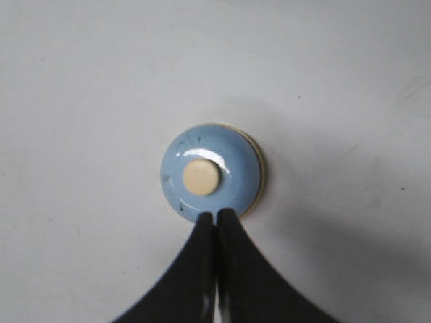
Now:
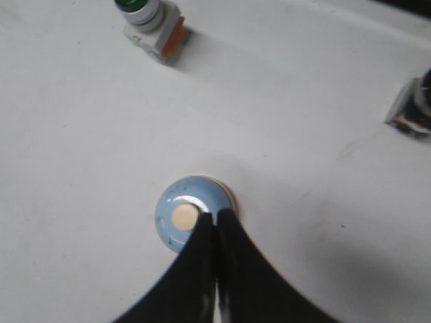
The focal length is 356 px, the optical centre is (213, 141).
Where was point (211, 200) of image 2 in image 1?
[233, 156]
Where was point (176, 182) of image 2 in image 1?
[187, 132]
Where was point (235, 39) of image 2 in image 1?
out of view
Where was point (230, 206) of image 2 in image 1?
[258, 162]
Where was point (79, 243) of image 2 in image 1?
[68, 207]
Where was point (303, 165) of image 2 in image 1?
[351, 109]
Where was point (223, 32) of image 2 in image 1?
out of view
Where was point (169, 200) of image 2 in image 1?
[178, 154]
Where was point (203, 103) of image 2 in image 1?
[219, 30]
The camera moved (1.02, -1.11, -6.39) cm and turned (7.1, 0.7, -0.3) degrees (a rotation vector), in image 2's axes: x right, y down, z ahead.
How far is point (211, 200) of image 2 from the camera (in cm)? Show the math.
Same point in image 1: (233, 156)
Lens distortion: small
Without the rotation = (233, 156) rotated by (-7.1, -0.7, 0.3) degrees = (229, 201)
Parallax in x = 229 - 211 = 18 px
Pixels from centre = 229 - 213 = 16 px
Depth = (focal length * move right - pixels from centre * move ahead) / parallax = (356 * 1.02 - 16 * (-6.39)) / 18 = (363.12 - (-102.24)) / 18 = 465.36 / 18 = 25.9 cm
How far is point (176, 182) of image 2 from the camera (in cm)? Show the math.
Same point in image 1: (187, 132)
Lens distortion: small
Without the rotation = (187, 132) rotated by (-7.1, -0.7, 0.3) degrees = (182, 176)
Parallax in x = 182 - 176 = 6 px, too small to triangulate
Estimated depth ~ 26.5 cm
